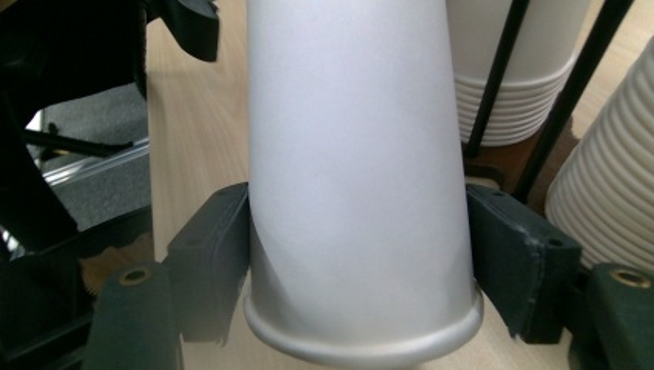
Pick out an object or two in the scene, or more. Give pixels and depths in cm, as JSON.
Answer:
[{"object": "single cup", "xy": [355, 154], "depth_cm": 6.4}]

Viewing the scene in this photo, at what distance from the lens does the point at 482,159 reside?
7.58 inches

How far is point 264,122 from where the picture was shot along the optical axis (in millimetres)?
72

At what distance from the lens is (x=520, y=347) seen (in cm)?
14.1

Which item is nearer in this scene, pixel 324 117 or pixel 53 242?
pixel 324 117

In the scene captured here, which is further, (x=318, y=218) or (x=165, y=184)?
(x=165, y=184)

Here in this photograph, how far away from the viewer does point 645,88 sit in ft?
0.345

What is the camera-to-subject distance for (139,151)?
3.960 ft

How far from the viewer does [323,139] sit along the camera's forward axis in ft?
0.211

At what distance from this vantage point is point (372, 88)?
6.4 cm

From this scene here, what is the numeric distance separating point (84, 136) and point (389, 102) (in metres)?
1.607

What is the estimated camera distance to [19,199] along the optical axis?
372mm

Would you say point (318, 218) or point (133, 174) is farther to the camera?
point (133, 174)

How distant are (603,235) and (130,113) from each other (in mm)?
1580

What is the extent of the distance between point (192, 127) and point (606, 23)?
0.252 m

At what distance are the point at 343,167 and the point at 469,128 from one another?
152mm

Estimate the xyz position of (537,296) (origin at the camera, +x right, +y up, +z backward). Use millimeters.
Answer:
(38, -20, -60)

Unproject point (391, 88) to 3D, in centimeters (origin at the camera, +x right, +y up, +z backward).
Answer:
(1.3, 1.9, -6.5)
